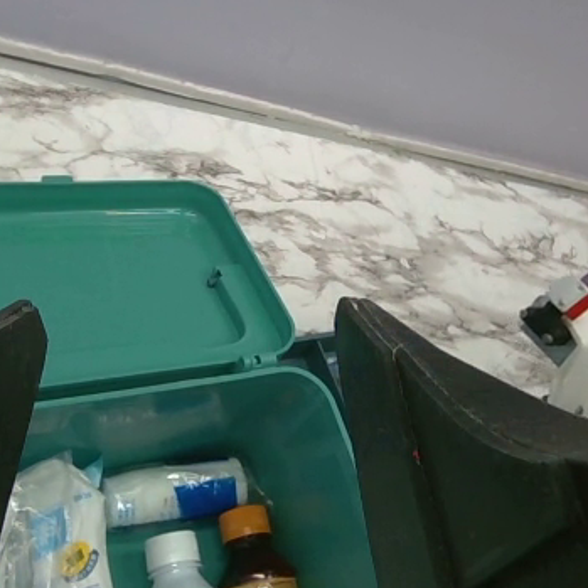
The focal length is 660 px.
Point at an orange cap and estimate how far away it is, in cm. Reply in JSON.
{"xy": [241, 521], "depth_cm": 37.4}
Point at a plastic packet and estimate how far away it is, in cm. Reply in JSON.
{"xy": [51, 580], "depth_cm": 29.1}
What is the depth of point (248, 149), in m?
0.628
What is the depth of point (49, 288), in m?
0.373
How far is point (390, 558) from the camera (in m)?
0.107
